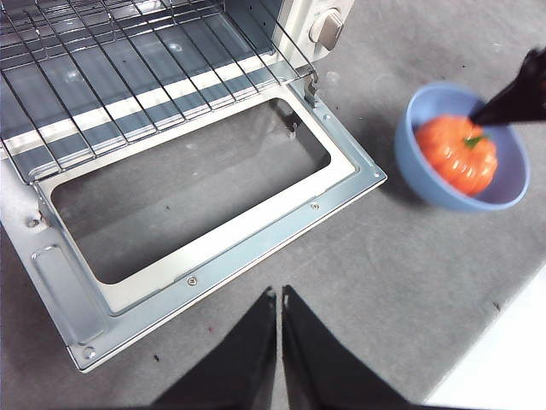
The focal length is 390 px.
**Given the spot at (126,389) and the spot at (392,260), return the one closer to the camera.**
spot at (126,389)

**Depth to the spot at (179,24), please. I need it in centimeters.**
40.4

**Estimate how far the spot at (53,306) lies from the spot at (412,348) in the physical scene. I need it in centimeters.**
28.5

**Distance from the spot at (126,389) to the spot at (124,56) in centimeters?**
29.3

